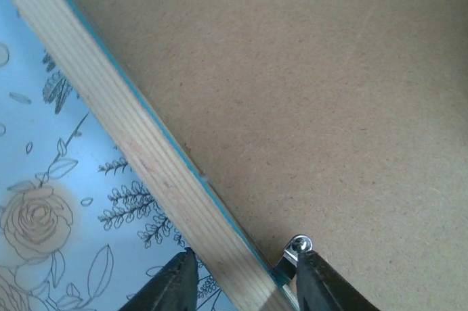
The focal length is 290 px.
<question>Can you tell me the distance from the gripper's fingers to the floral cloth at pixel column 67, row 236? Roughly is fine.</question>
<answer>3 inches</answer>
